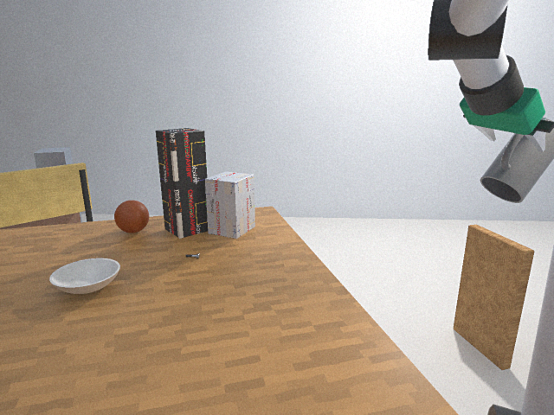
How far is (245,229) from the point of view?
0.80 metres

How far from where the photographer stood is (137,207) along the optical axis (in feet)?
2.55

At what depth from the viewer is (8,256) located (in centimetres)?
69.7

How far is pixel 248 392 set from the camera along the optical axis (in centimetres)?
38.8

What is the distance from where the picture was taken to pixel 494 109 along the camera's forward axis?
488 mm

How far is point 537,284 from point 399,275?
0.83 m

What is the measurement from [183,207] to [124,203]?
0.407 ft

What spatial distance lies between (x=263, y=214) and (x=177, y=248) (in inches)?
9.66

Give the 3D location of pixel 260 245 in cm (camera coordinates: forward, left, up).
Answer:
(74.0, 3.2, -7.1)

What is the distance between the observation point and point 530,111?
0.48 m

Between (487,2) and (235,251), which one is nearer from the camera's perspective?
(487,2)

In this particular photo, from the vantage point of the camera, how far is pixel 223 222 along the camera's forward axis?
77.2cm

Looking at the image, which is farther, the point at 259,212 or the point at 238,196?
the point at 259,212

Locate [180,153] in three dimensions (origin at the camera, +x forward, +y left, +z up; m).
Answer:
(0.730, 0.179, 0.100)

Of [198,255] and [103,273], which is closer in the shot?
[103,273]

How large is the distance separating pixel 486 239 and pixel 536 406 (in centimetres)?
176.0

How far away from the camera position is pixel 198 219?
788 mm
